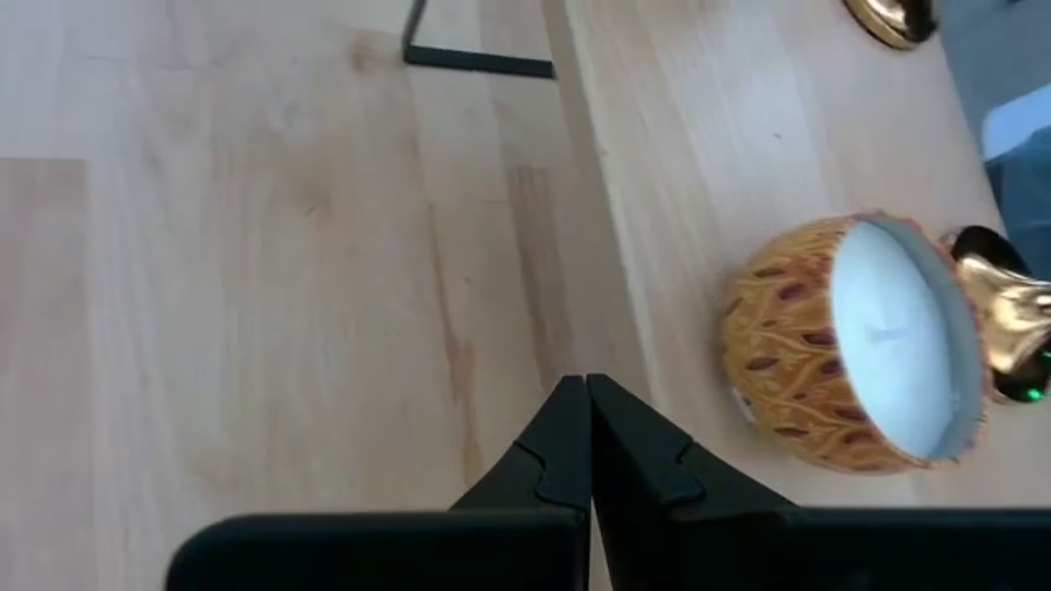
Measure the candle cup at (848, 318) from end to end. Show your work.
Physical span ≈ 5.7 cm
Edges: (834, 219), (872, 472)
Apparent span = √((872 − 834)² + (472 − 219)²) = 256 px
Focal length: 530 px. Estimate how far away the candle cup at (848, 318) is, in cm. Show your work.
Depth = focal length × physical span ÷ apparent span = 530 × 5.7 ÷ 256 = 11.8 cm
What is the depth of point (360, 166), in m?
0.26
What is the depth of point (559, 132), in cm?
32.0
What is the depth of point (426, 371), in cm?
25.5
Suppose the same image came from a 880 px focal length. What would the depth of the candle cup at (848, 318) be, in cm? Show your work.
Depth = focal length × physical span ÷ apparent span = 880 × 5.7 ÷ 256 = 19.6 cm
